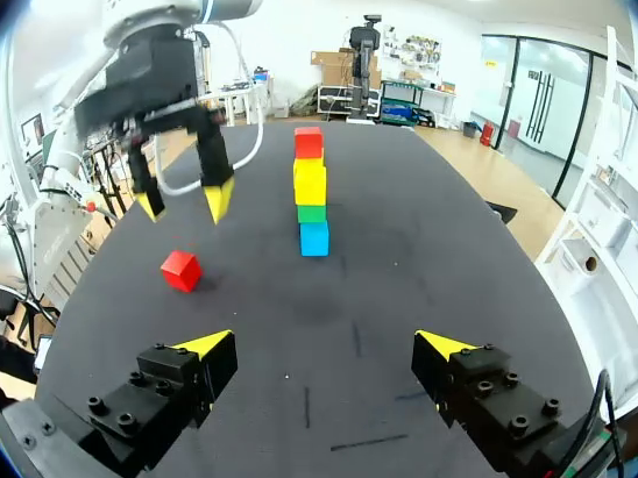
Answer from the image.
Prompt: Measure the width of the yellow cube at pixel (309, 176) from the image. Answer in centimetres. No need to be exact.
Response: ~3 cm

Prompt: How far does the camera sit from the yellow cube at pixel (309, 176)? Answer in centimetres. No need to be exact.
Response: ~23 cm

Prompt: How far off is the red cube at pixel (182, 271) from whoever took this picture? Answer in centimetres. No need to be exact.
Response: ~21 cm

